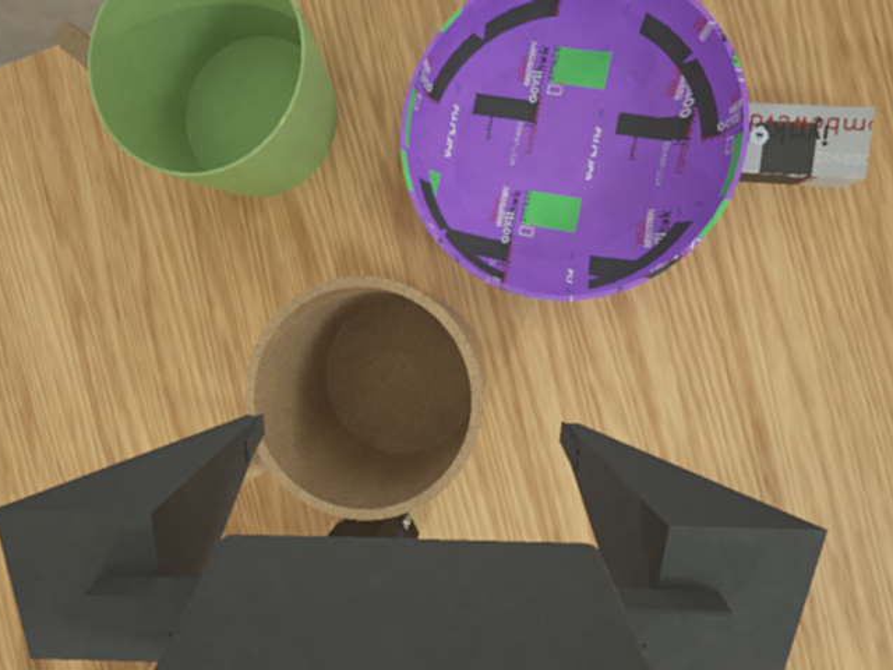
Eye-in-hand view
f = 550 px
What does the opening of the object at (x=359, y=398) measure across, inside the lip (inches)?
4 inches

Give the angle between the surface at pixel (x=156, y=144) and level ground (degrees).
84°

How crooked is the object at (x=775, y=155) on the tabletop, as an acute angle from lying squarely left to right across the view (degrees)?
6°

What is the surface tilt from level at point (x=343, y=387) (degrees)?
0°

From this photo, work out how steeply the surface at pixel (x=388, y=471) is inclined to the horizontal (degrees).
90°

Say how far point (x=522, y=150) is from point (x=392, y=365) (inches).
6 inches

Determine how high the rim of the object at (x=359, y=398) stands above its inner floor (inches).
4 inches

